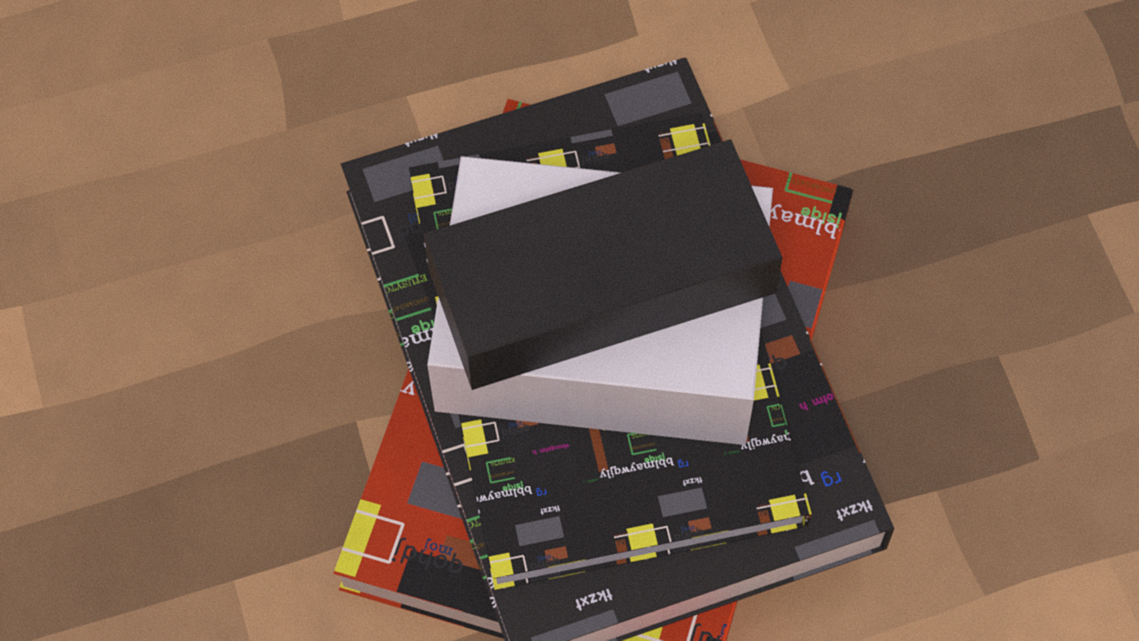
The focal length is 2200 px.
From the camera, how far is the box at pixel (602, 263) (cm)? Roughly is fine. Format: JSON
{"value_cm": 86}
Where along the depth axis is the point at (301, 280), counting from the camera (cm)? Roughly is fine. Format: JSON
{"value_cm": 102}
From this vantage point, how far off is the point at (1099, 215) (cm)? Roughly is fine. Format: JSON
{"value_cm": 103}
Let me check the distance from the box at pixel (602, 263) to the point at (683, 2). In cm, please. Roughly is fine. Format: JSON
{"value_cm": 27}
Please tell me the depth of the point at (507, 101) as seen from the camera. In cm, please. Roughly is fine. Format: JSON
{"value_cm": 103}
